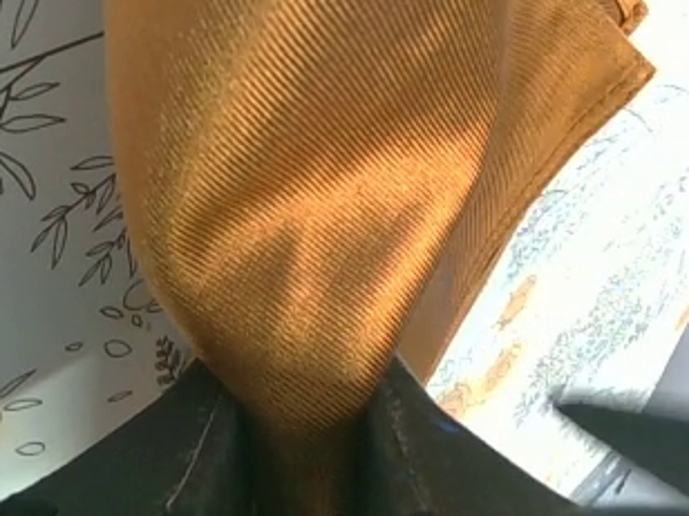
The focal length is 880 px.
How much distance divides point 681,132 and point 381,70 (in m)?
0.30

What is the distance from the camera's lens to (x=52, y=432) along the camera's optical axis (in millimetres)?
148

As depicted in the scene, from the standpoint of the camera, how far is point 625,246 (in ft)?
1.26

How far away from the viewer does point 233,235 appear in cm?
10.5

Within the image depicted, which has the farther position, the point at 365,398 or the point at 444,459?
the point at 365,398

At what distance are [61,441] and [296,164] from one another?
0.08 metres

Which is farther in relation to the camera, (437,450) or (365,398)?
(365,398)

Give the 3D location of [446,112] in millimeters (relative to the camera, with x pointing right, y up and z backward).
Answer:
(12, 18, -109)

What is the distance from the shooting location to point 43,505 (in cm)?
7.4

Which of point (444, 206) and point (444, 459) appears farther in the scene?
point (444, 206)

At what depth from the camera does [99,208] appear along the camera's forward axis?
0.427ft

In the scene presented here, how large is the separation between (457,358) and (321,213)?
19.0 centimetres

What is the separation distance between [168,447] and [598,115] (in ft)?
0.56

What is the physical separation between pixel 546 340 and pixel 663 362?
316 mm

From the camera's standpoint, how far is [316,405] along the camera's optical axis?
4.58 inches

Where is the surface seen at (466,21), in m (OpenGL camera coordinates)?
(0.014, 0.028, -0.103)

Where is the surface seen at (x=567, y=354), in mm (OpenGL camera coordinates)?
(101, -44, -403)

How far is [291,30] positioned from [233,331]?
0.124 feet

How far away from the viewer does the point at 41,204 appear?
0.12m

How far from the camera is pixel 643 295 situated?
46.8 centimetres

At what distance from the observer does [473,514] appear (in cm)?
7.4
